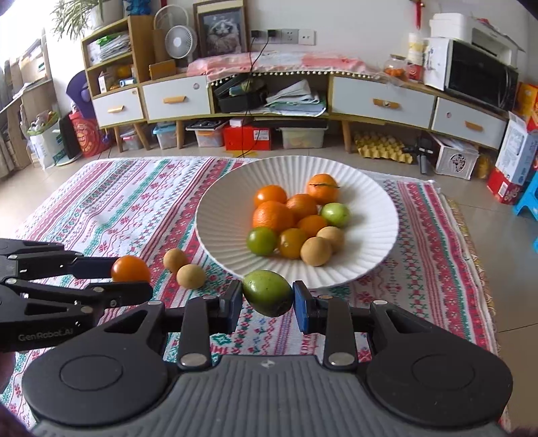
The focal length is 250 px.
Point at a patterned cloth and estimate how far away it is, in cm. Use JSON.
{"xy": [118, 207], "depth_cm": 33.9}
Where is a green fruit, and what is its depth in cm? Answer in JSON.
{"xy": [266, 290], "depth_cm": 12.9}
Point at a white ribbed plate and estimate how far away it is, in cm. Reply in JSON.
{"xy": [225, 210], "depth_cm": 27.8}
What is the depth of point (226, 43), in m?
1.04
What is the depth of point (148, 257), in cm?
25.8
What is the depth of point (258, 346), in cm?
18.7
